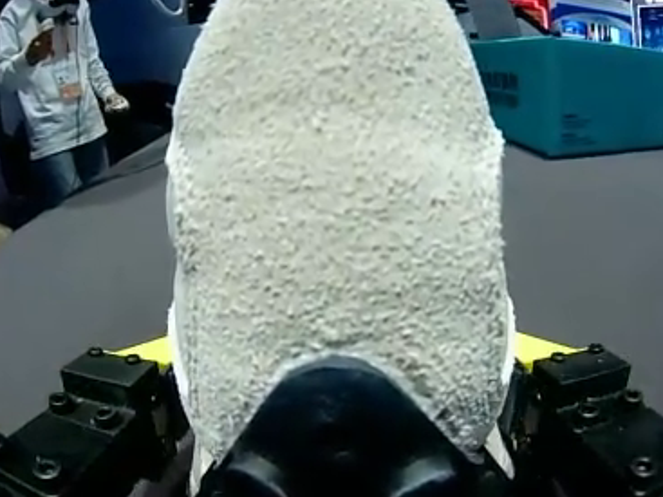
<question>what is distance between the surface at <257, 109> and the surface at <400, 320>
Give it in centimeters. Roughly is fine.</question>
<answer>4</answer>
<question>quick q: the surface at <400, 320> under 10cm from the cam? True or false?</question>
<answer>true</answer>
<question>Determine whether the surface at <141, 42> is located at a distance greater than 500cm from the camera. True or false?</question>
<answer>false</answer>
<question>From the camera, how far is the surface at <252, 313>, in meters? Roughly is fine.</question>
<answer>0.06</answer>
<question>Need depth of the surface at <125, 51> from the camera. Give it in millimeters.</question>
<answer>2127</answer>
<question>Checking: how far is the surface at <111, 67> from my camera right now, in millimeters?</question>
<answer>2148</answer>
